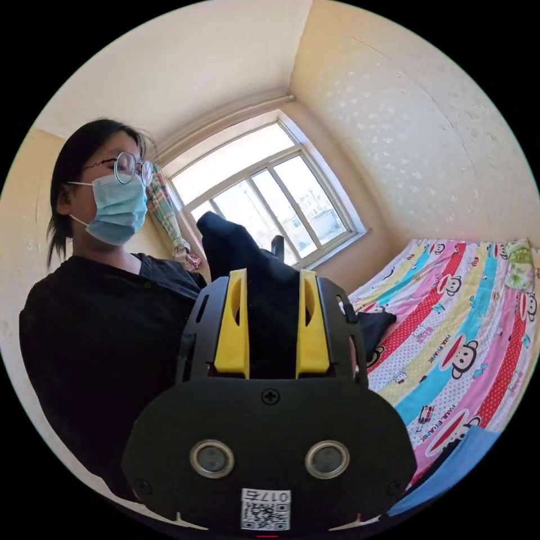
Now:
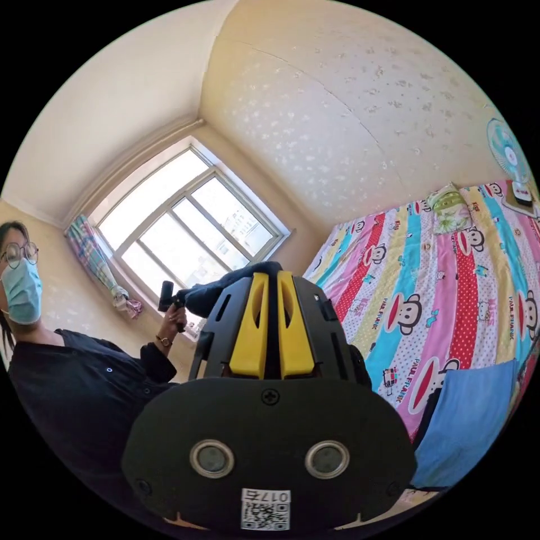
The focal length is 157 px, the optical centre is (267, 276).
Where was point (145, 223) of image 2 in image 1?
[221, 185]
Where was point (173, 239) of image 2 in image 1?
[246, 207]
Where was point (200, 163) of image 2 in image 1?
[286, 138]
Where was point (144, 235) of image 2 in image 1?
[218, 197]
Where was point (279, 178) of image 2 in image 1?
[367, 172]
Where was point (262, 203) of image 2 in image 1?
[345, 193]
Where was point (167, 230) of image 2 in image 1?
[242, 197]
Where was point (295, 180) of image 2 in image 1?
[384, 179]
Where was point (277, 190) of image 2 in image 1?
[361, 185]
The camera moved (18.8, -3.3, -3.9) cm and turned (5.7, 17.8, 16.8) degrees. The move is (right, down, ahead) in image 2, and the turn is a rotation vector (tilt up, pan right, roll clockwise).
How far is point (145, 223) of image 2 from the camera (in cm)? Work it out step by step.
Match in image 1: (221, 185)
Lens distortion: too large to triangulate
Estimated depth ≈ 186.2 cm
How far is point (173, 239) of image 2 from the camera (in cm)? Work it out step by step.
Match in image 1: (246, 207)
Lens distortion: too large to triangulate
Estimated depth ≈ 205.7 cm
